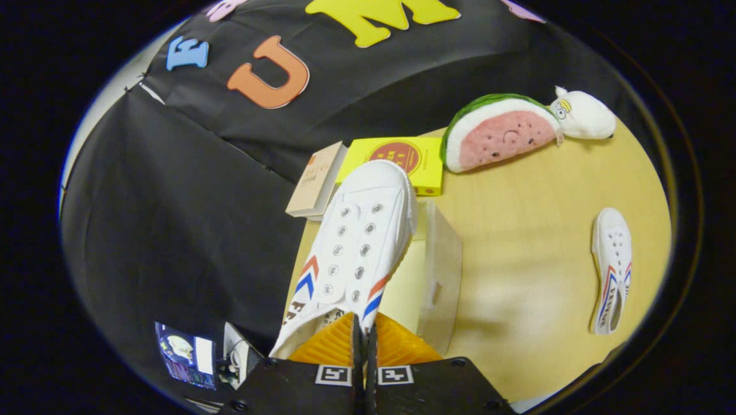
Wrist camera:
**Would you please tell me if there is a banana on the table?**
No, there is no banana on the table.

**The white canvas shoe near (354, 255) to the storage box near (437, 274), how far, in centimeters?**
about 13.8cm

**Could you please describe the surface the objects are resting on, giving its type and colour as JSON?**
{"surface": "table", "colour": "light wood"}

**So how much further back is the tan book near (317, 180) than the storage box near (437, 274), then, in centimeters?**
about 36.2cm

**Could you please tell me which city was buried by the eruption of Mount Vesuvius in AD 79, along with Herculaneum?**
Pompeii

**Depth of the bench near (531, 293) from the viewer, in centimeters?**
about 22.3cm

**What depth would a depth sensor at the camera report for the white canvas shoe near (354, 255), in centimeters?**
about 14.2cm

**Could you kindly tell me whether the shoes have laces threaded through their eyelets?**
No, they are unlaced

